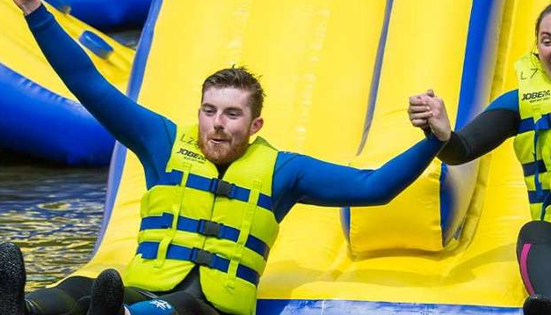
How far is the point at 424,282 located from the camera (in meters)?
7.84

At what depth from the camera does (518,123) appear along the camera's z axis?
7842 mm

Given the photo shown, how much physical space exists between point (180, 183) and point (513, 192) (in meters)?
1.51

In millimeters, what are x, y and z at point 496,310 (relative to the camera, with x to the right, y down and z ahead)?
(512, 352, 7471)

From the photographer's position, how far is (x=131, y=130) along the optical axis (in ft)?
25.3

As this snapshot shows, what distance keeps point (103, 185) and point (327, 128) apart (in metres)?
3.66

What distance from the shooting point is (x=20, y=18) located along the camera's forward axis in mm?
13789

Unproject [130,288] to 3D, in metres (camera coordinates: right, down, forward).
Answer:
(-0.32, 0.29, 7.16)

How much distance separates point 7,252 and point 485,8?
8.59ft

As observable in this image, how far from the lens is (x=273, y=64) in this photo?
9584 millimetres

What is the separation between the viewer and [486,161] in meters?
8.95

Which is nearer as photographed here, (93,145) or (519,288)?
(519,288)

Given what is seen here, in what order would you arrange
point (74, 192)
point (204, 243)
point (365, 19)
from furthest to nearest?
point (74, 192) > point (365, 19) > point (204, 243)

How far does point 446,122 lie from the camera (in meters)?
7.14

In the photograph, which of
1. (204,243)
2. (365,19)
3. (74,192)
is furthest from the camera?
(74,192)

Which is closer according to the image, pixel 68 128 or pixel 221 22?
pixel 221 22

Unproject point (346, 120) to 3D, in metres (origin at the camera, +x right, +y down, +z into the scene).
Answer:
(0.20, -0.11, 9.26)

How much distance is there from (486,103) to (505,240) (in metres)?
0.71

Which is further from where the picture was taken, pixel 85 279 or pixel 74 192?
pixel 74 192

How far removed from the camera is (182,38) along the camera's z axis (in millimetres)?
9686

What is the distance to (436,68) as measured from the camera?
28.2ft

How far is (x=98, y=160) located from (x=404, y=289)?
5.84m

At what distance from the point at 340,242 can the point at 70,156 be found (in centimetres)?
497
